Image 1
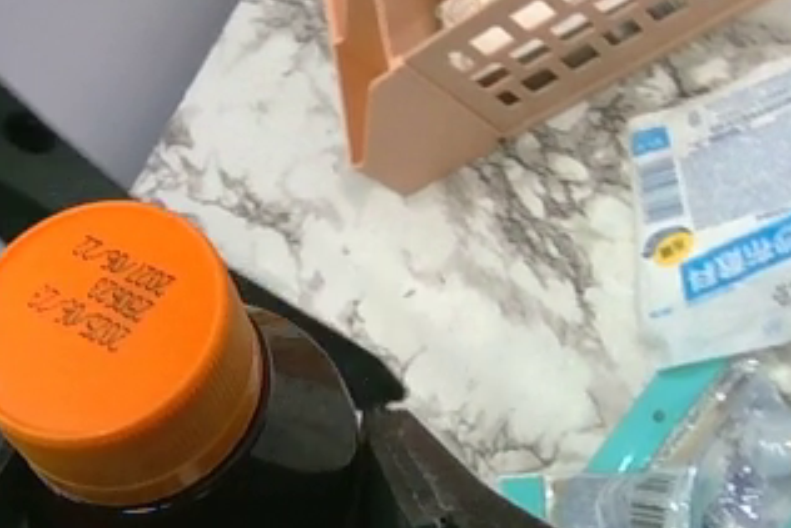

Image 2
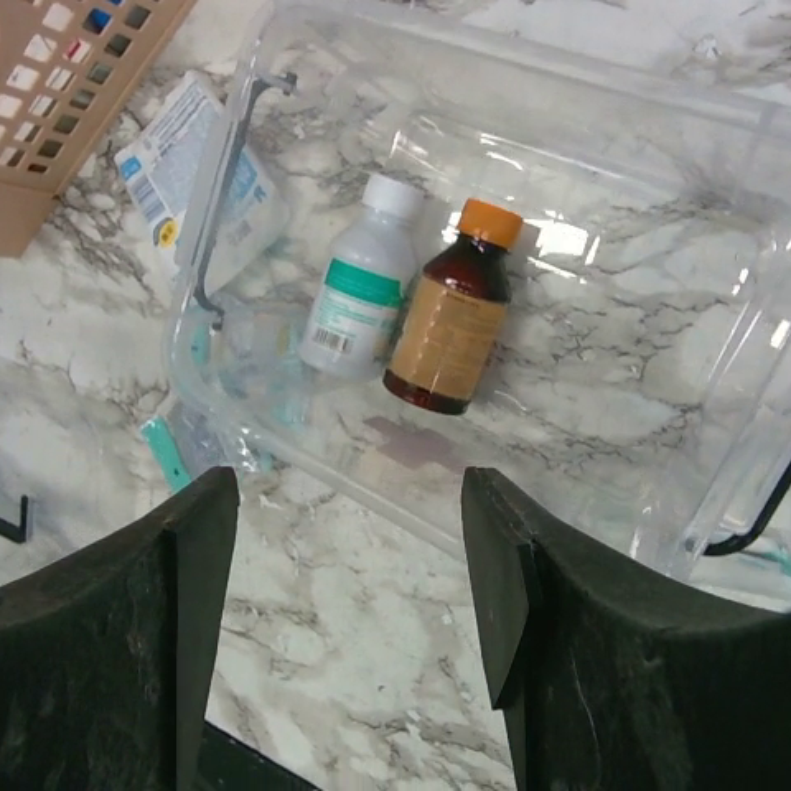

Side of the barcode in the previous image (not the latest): right.
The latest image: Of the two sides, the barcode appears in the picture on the left.
